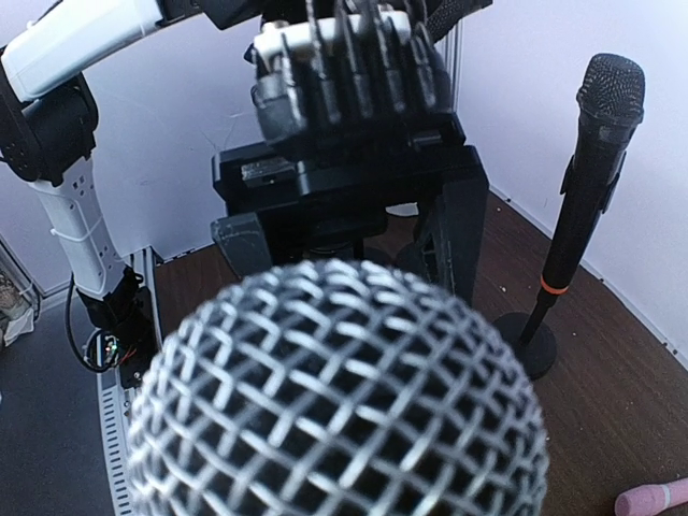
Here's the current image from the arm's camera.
(1) What's the distance from my viewpoint to point [552, 347], in m?
Solution: 0.452 m
(2) I want the depth gap: how far behind point [97, 257] is point [159, 56], in m?
Solution: 0.114 m
(3) Based on this photo, what's the distance between point [639, 446] and point [97, 257], in m?
Solution: 0.740 m
